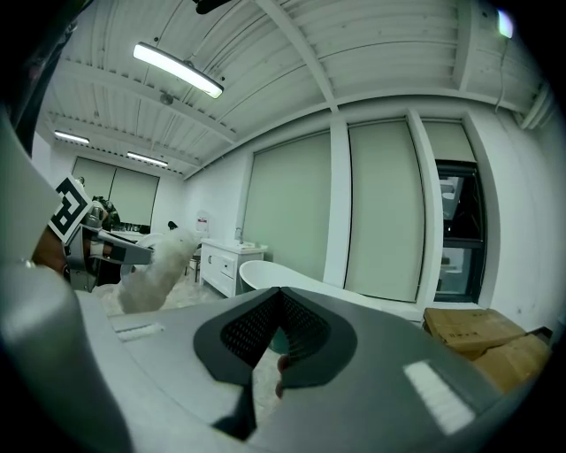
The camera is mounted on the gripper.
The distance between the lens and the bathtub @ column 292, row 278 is 1.4 m.
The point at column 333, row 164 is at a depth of 1.4 m.
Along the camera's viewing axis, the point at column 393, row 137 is 1.1 m out.
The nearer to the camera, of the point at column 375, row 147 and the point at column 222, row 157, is the point at column 375, row 147.
